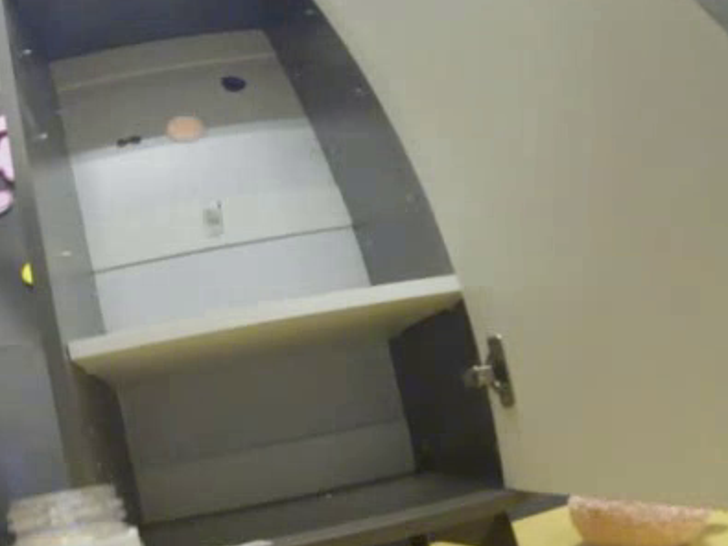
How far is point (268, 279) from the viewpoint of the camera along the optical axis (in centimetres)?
81.2

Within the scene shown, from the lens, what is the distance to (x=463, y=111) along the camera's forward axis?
19.16 inches

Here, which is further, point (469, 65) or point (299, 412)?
point (299, 412)

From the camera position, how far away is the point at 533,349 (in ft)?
1.46

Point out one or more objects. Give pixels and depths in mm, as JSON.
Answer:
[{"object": "grey cabinet", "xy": [222, 292], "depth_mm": 787}]

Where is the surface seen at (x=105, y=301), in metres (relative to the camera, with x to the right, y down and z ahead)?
(-0.343, 0.037, 0.737)

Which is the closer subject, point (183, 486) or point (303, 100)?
point (183, 486)

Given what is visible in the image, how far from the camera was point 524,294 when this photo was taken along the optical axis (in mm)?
451

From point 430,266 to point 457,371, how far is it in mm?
125

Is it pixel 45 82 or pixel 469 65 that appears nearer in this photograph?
pixel 469 65

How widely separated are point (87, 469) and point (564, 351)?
1.243 feet

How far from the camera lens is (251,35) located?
1014 mm

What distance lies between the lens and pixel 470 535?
48.6 centimetres

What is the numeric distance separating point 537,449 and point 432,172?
29.2 centimetres

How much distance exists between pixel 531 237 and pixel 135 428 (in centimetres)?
53.5

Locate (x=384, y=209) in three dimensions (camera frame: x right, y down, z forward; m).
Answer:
(0.029, -0.088, 0.729)

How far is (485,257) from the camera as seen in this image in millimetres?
503

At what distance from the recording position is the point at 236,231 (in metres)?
0.83
